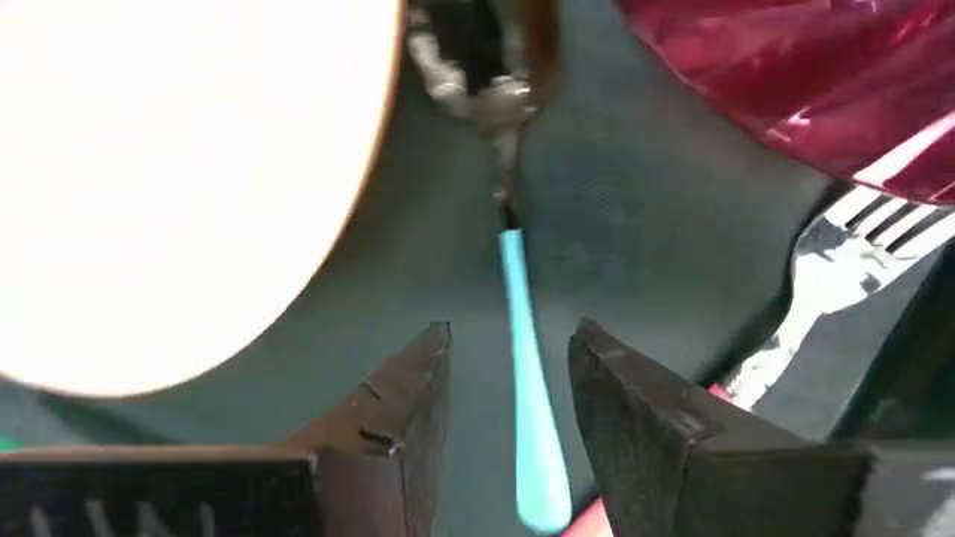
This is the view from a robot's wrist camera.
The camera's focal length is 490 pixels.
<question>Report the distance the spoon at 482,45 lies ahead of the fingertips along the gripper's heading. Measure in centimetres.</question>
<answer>5.3 centimetres in the pointing direction.</answer>
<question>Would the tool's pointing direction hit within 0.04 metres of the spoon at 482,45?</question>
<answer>no</answer>
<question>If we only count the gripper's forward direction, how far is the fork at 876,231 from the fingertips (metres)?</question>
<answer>0.028 metres along the approach axis.</answer>
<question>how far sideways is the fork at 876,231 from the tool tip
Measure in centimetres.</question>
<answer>For the fork at 876,231: 9.7 centimetres right.</answer>
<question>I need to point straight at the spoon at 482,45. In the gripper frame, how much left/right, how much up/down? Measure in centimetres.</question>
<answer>You'd move 0.8 centimetres left and 6.6 centimetres up.</answer>
